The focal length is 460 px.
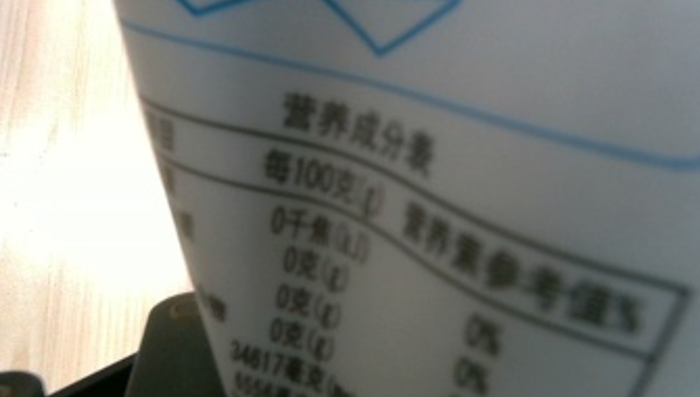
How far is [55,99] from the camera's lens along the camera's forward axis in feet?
0.619

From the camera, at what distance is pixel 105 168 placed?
0.227 metres

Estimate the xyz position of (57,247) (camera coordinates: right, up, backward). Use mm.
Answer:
(-124, -21, -192)

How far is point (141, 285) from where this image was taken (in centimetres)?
26.6

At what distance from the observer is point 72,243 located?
20.3 cm

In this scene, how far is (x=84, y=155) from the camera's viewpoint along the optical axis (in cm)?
21.0

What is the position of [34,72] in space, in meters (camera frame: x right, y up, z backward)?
(-0.123, 0.049, -0.177)

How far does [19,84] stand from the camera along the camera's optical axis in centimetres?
16.9

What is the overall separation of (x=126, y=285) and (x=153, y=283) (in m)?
0.033

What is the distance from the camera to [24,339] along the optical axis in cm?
17.6

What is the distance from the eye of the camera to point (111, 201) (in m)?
0.233

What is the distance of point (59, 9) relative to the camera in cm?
19.0

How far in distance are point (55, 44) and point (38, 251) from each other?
8.5 cm

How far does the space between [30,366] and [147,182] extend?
0.119 metres

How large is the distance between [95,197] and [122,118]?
48 mm

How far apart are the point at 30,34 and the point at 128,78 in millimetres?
72

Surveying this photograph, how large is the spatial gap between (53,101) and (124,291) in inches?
4.28

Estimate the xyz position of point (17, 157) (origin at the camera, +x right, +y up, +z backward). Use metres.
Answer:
(-0.124, 0.015, -0.169)
